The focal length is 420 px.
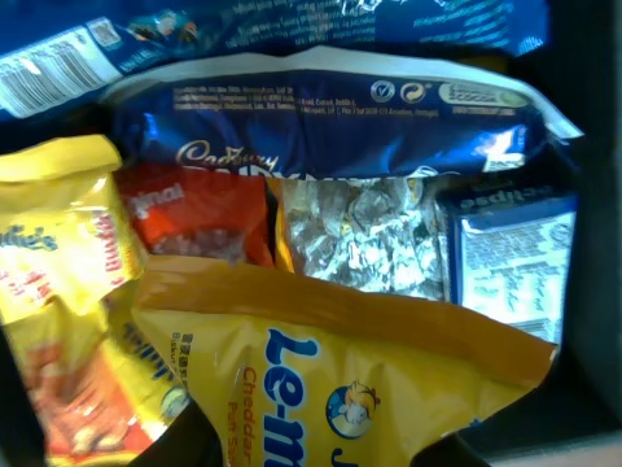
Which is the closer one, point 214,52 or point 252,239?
point 214,52

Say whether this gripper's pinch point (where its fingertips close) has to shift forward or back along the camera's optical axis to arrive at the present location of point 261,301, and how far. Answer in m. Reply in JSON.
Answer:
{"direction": "back", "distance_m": 0.025}

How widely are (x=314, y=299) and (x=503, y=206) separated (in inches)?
3.23

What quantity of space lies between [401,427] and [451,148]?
0.286ft

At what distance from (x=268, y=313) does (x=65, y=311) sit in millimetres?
85

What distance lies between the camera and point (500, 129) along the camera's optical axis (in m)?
0.119

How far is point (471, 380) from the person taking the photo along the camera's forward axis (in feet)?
0.205

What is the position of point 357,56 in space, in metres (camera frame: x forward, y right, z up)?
(0.122, 0.013, 0.051)

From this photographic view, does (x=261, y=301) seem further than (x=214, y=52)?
No

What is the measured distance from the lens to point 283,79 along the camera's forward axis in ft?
0.414

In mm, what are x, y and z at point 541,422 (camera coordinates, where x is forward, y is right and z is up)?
(141, 77, -64)

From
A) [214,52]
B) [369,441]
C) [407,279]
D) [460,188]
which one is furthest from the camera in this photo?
[407,279]

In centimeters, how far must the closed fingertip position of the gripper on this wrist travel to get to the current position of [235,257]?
5.7

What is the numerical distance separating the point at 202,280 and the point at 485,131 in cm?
9.2

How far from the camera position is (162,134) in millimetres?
125

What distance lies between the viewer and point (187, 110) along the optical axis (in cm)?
12.4

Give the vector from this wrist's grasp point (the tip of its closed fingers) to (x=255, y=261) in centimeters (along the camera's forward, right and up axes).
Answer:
(5.2, -1.8, 2.4)

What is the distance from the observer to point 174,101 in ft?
0.402

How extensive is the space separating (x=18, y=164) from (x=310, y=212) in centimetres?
9.1

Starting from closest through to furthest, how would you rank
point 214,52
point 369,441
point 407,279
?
point 369,441
point 214,52
point 407,279

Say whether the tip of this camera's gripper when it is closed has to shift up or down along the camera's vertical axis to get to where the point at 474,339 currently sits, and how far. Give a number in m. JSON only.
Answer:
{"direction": "up", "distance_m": 0.017}

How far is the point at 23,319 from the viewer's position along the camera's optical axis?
12.2 centimetres

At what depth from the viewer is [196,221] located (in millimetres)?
136

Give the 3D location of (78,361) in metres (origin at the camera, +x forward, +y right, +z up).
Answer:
(0.120, -0.067, -0.037)

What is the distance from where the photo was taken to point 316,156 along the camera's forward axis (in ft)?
0.438

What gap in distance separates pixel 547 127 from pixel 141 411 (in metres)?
0.141

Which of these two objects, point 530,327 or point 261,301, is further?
point 530,327
